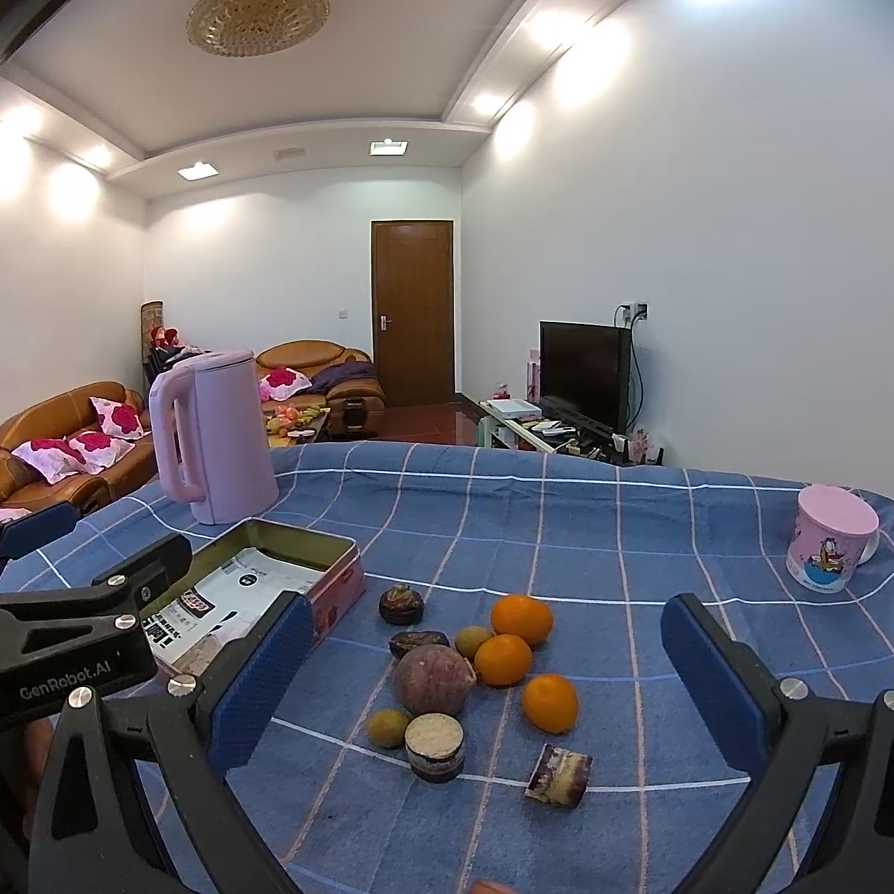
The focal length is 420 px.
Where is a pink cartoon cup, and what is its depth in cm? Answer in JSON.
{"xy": [833, 526], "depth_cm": 30.2}
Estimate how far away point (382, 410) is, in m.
3.362
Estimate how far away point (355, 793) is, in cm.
18.0
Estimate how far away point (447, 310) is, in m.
4.331
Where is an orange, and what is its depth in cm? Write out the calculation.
Position in the image: (524, 616)
Edge pixels: (493, 607), (551, 629)
Size in pixels = √((551 − 493)² + (629 − 607)²) = 62 px
Physical size ≈ 4.6 cm
Distance = focal length × physical size / size in pixels = 420 × 4.6 / 62 = 31.2 cm
